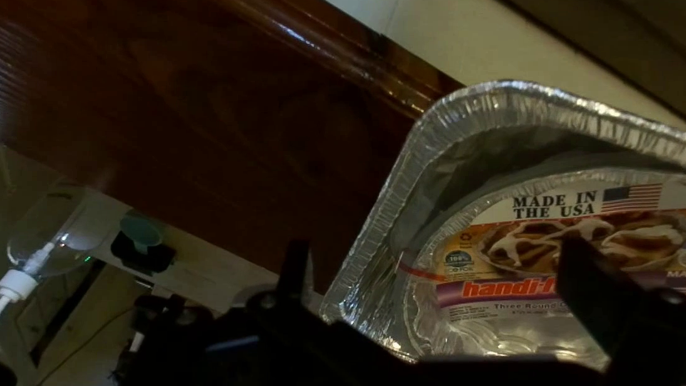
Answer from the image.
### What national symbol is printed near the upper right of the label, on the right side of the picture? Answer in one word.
Flag

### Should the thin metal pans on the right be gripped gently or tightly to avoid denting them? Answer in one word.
Gently

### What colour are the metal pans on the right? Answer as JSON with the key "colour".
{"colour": "silver"}

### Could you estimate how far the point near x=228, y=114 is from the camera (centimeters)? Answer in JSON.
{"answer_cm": 31.3}

